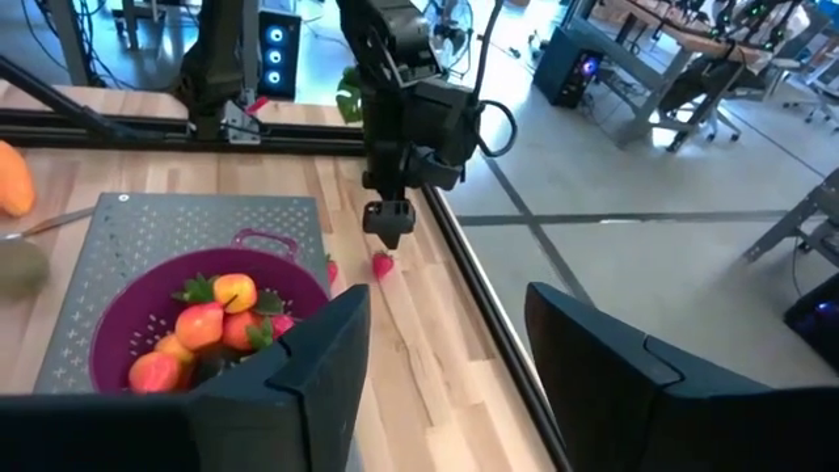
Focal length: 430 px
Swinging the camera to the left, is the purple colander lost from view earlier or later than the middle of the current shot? later
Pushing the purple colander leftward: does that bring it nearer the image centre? no
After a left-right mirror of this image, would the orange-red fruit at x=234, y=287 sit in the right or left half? right
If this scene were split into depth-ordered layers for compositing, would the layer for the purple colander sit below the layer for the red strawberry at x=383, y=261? no
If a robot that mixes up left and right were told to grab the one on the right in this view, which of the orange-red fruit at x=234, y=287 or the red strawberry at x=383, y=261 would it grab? the orange-red fruit
